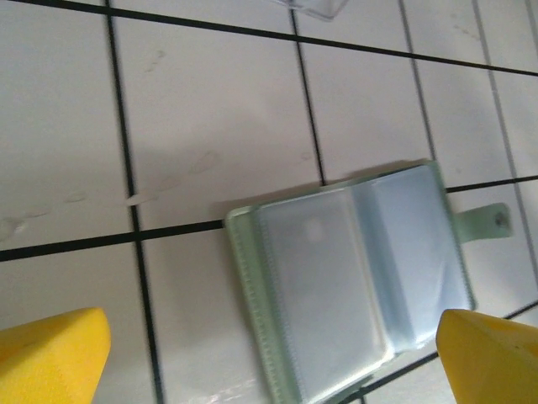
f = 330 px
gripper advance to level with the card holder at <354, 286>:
0.066 metres.
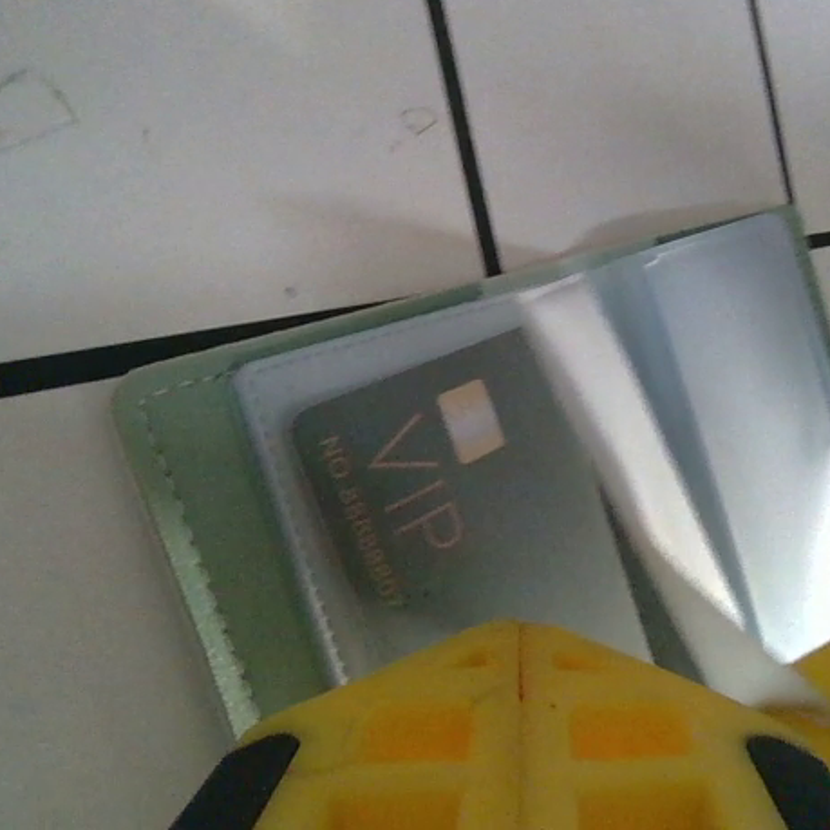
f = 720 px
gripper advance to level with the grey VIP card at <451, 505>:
0.016 metres.
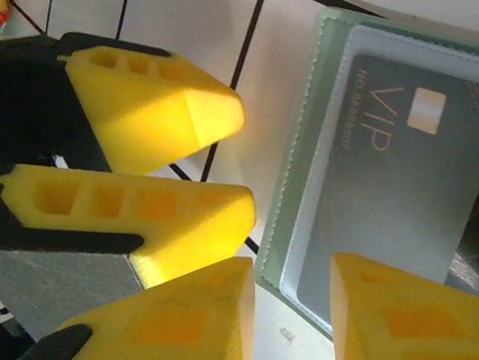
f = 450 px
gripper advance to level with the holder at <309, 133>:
0.065 metres.
